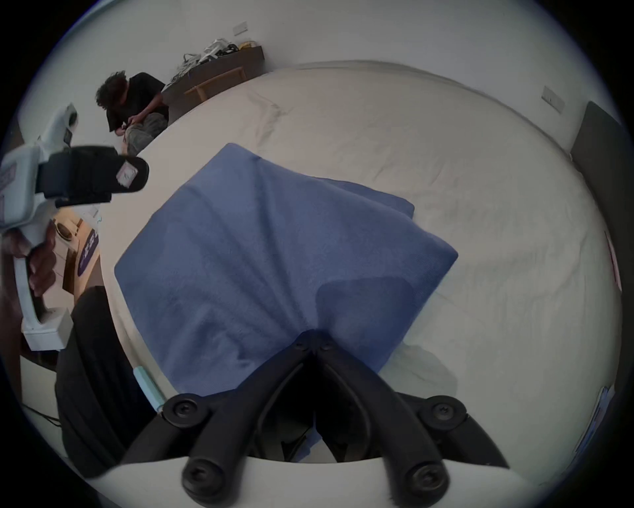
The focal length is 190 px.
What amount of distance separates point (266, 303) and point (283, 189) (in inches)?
3.70

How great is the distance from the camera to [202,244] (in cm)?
14.2

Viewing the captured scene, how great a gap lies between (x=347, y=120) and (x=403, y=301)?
0.935 feet

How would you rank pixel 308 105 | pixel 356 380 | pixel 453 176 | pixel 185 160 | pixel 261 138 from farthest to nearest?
pixel 308 105 → pixel 185 160 → pixel 261 138 → pixel 453 176 → pixel 356 380

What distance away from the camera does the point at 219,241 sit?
0.142m

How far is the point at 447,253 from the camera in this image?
0.115m

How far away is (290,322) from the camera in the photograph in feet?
0.388

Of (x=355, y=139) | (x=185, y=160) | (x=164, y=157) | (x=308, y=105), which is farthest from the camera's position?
(x=164, y=157)

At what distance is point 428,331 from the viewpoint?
109 millimetres

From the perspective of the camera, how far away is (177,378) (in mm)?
103

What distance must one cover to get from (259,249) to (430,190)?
0.173m

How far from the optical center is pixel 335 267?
125 millimetres

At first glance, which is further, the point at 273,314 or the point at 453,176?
the point at 453,176

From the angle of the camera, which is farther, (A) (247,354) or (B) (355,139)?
(B) (355,139)

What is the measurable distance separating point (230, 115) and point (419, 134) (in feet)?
1.494

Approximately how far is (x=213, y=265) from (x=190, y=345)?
0.069 metres

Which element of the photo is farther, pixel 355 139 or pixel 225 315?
pixel 355 139

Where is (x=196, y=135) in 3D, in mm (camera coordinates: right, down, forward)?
(-309, -304, 351)

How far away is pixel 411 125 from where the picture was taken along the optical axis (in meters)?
0.233

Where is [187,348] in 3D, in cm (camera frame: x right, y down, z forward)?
(-10.4, 7.5, 11.3)

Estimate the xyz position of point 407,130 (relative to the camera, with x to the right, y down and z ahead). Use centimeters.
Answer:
(13.8, -18.9, 22.4)

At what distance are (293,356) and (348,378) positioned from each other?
3.0 centimetres

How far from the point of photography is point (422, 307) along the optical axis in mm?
114
